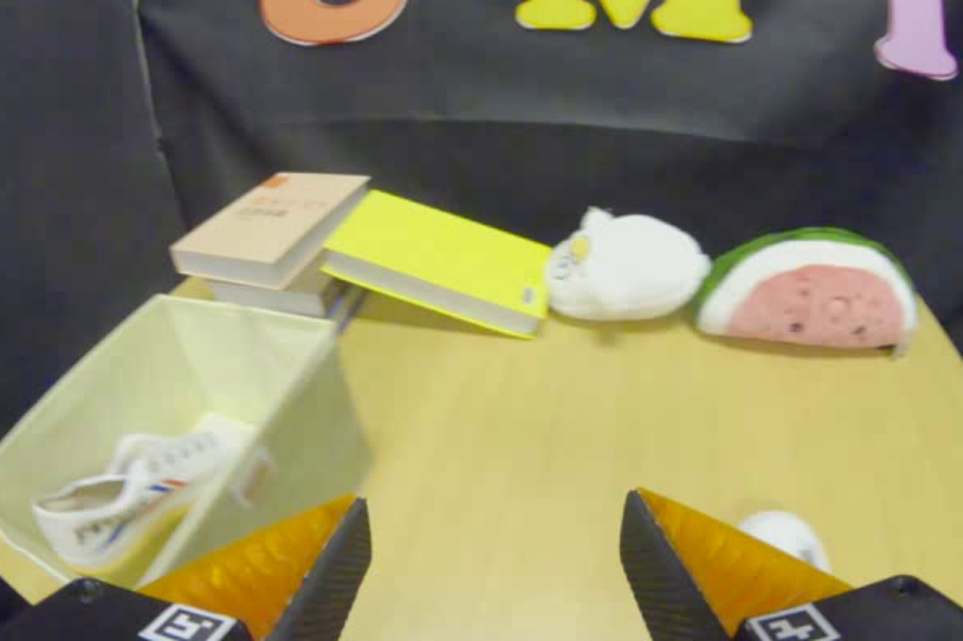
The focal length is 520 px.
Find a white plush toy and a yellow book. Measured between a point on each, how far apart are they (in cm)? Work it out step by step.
White plush toy: pixel (625, 264), depth ≈ 57.2 cm
Yellow book: pixel (442, 264), depth ≈ 59.3 cm
Gap across the image ≈ 20.6 cm
Depth gap = 59.3 - 57.2 = 2.1 cm
Distance = sqrt(gap across the image^2 + depth gap^2) = sqrt(20.6^2 + 2.1^2) = 20.7 cm
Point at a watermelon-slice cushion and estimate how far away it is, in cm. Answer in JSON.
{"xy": [808, 292], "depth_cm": 50.9}
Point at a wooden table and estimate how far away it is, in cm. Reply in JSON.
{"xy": [581, 457], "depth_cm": 43.7}
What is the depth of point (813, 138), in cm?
70.2
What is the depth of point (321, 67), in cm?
77.6
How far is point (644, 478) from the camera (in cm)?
41.1
